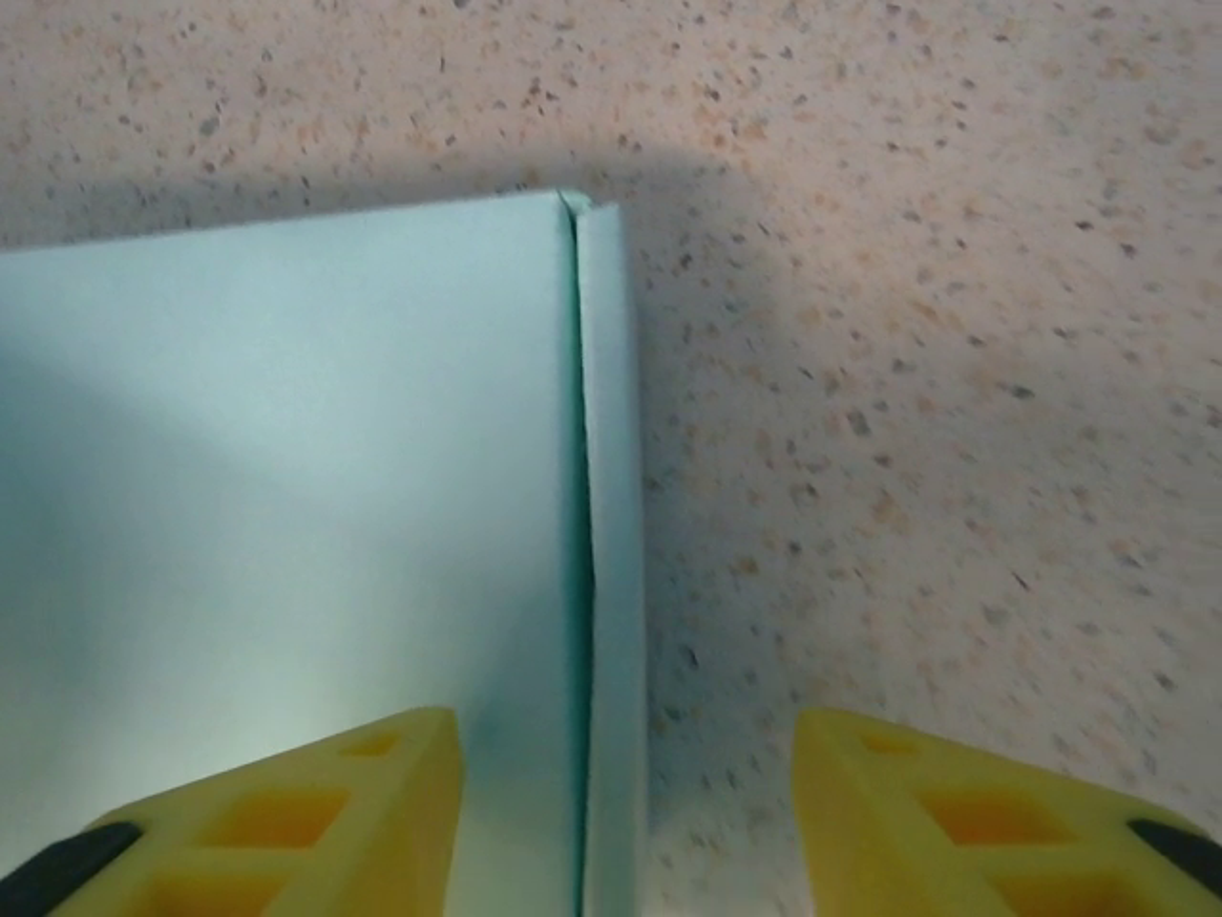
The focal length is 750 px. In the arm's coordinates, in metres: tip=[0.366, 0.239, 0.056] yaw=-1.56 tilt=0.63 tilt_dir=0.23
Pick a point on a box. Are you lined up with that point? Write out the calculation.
Box: at (319, 459)
Spot straight below the gripper: (629, 736)
Gap right in the picture ≈ -0.046 m
Gap up in the picture ≈ 0.037 m
Picture right, in the arm's axes = (cos(yaw), sin(yaw)) = (cos(-1.56), sin(-1.56)) = (0.011, -1.000)
Picture up, in the arm's axes = (-sin(yaw), cos(yaw)) = (1.000, 0.011)
Move = gap right · picture right + gap up · picture up = -0.046 · (0.011, -1.000) + 0.037 · (1.000, 0.011) = (0.036, 0.046) m
New position = tip + move = (0.366, 0.239) + (0.036, 0.046) = (0.402, 0.285) m
Distance to move = √(0.036² + 0.046²) = 0.058 m
Lined up (within 0.02 m)? 0.058 ≥ 0.02, so no
